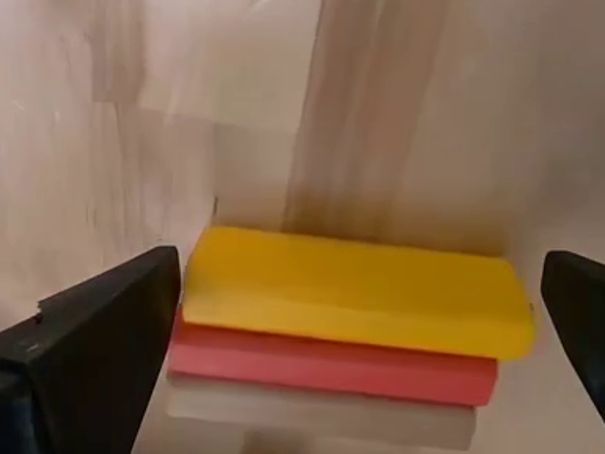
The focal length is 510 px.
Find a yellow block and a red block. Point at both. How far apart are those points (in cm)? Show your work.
Yellow block: pixel (289, 285), depth: about 11.0 cm
Red block: pixel (212, 354), depth: about 11.3 cm
Offset across the image: about 2.3 cm
Depth offset = 11.3 - 11.0 = 0.3 cm
Total distance = sqrt(offset across the image^2 + depth offset^2) = sqrt(2.3^2 + 0.3^2) = 2.3 cm
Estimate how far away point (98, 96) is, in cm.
11.9
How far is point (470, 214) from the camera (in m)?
0.13
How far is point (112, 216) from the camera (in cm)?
13.3
